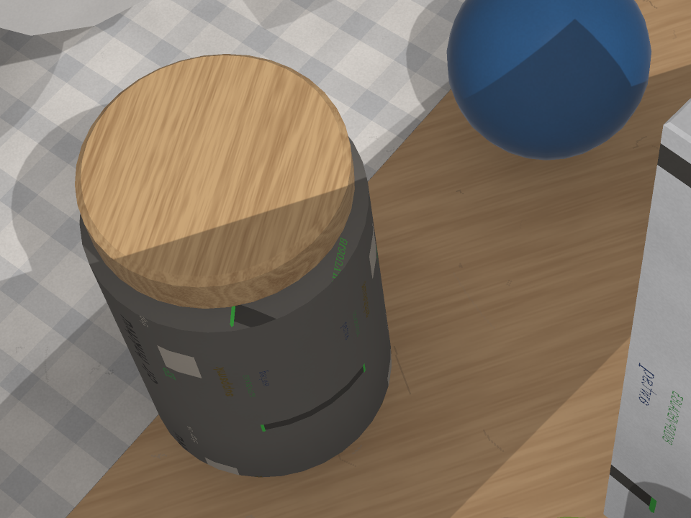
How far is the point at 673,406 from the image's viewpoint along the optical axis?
1.224ft

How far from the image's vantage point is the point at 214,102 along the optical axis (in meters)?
0.402

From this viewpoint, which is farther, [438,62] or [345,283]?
[438,62]

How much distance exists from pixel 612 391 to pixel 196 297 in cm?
16.2

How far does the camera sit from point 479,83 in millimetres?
491

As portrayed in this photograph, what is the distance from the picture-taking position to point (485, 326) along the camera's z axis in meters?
0.500

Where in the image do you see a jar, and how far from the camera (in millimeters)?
(239, 260), 377 millimeters

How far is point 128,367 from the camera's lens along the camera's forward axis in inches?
19.84

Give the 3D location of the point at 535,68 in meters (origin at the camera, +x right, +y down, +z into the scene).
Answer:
(0.059, -0.059, 0.479)

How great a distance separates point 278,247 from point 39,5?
0.137 metres

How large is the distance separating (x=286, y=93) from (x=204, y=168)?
0.030 meters

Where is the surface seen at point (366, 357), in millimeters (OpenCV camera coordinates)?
(6, 28, 447)

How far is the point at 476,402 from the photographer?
48.7 centimetres

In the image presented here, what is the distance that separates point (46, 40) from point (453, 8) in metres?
0.151

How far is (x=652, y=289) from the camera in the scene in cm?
33.9

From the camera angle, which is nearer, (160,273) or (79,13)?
(160,273)

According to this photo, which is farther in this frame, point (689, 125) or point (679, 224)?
point (679, 224)

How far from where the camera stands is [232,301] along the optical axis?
384 mm
